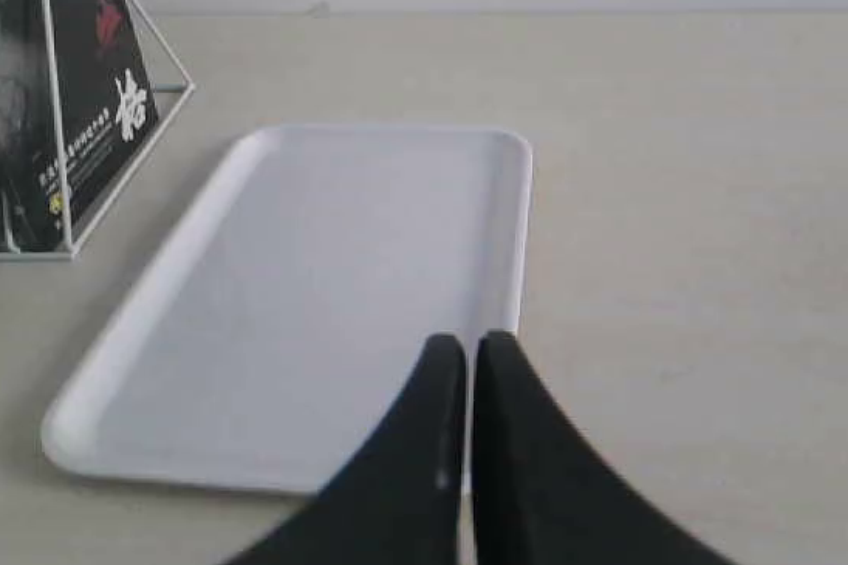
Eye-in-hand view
Prompt: Are my fingertips within 980 millimetres of the black book near (90,78)?
(a) Yes
(b) No
Response: (a)

